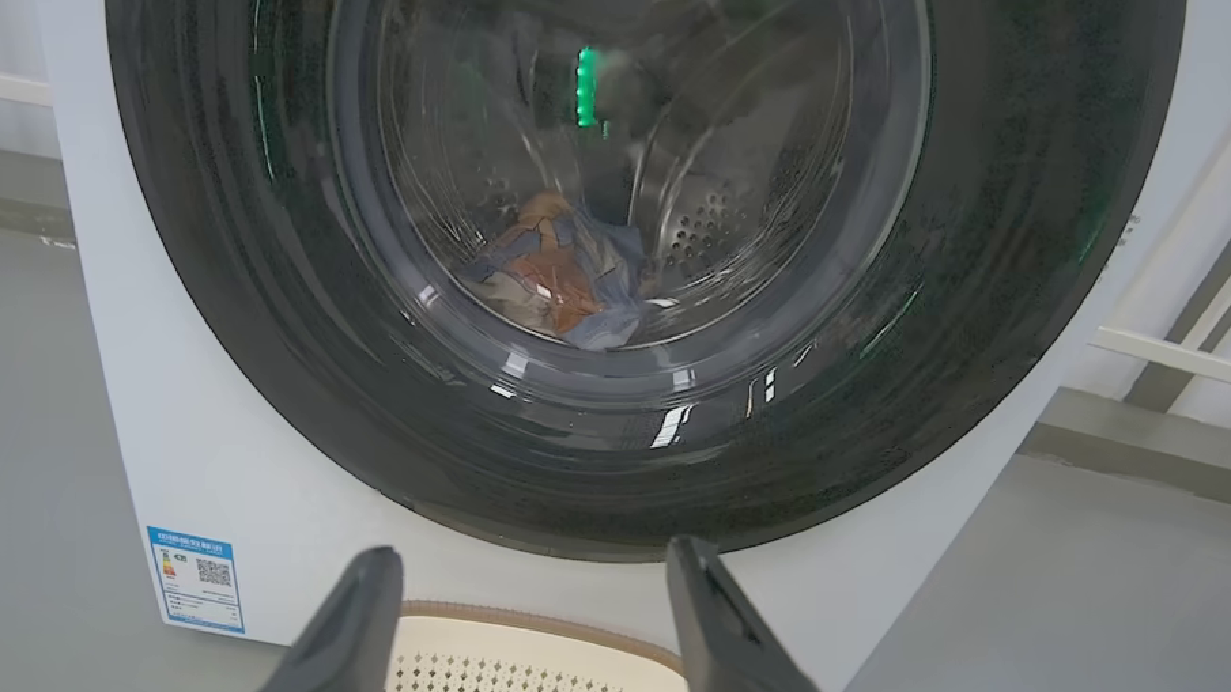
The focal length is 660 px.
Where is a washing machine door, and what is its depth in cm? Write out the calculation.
Location: (229, 309)
Edge pixels: (173, 265), (1103, 265)
Apparent size = 1103 - 173 = 930 px
Real size: about 47.0 cm
Distance = focal length * real size / apparent size = 660 * 47.0 / 930 = 33.4 cm
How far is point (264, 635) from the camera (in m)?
0.566
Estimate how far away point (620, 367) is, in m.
0.439
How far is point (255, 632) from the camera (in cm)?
56.5
